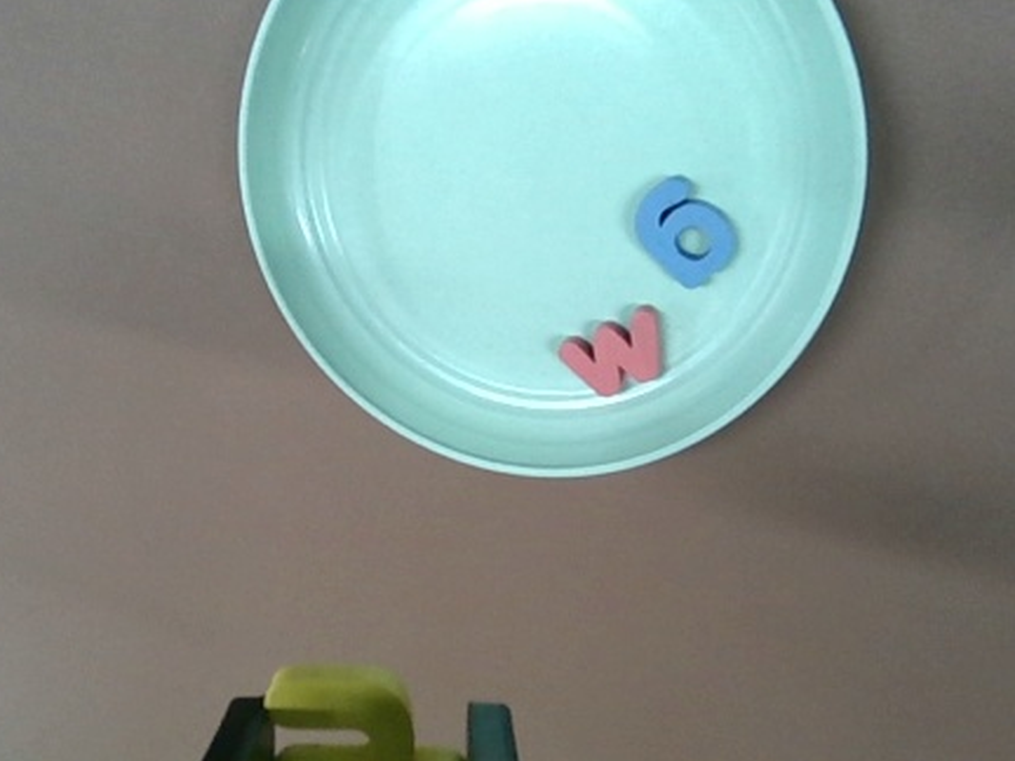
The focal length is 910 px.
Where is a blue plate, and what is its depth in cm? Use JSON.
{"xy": [503, 48], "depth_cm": 29.1}
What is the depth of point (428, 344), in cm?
34.2
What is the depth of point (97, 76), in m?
0.347
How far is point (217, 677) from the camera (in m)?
0.473
